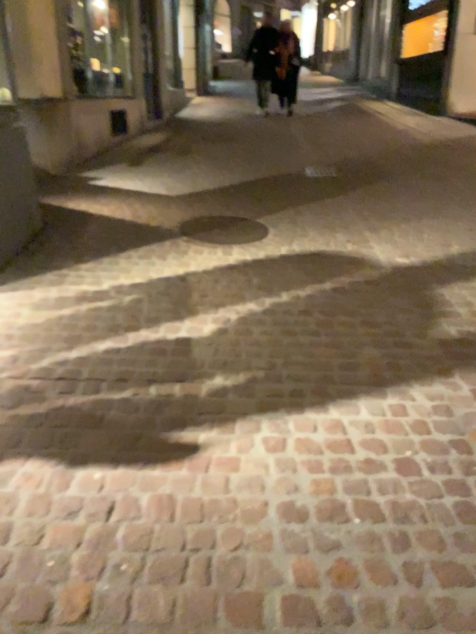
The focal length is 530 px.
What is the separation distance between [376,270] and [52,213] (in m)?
2.66

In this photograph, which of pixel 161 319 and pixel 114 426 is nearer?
pixel 114 426

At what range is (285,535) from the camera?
5.19 ft

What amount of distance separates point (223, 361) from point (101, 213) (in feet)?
7.75

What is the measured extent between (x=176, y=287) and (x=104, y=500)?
1648 millimetres

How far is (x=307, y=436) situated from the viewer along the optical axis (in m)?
1.98

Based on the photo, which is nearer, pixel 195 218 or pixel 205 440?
pixel 205 440

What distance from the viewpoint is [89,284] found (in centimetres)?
313

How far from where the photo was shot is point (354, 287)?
3.21 m

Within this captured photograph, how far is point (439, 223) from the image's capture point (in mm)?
4254

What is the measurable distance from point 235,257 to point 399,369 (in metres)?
1.56

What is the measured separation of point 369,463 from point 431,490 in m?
0.22

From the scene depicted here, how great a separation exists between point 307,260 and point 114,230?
1544mm

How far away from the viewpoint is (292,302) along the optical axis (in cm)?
301

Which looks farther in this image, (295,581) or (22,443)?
(22,443)

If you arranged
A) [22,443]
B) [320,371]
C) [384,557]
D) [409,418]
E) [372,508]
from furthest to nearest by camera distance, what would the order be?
[320,371] → [409,418] → [22,443] → [372,508] → [384,557]

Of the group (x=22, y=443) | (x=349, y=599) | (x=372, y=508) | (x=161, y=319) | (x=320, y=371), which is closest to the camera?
(x=349, y=599)

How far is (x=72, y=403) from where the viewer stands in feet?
6.98

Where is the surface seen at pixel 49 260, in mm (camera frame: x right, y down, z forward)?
(-1246, -333, 3533)

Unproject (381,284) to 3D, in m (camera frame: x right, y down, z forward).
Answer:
(0.89, -0.15, 3.25)

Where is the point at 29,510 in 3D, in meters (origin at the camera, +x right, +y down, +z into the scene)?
(-0.63, 0.61, 1.63)

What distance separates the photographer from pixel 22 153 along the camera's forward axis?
3.55 m

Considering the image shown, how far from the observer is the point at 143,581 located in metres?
1.44
